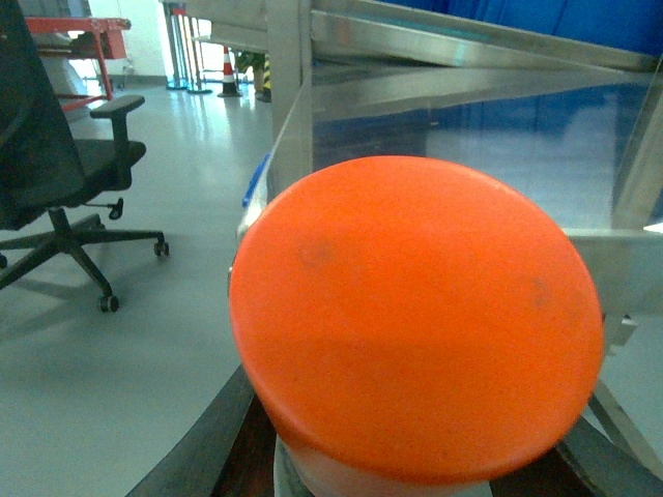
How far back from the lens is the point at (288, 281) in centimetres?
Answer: 6.3 cm.
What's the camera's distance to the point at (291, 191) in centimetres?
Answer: 7.0 cm.
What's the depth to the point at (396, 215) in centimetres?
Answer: 6.6 cm.
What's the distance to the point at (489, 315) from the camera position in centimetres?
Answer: 6.2 cm.
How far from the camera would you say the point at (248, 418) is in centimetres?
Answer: 7.1 cm.
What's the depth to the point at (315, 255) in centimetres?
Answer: 6.4 cm.
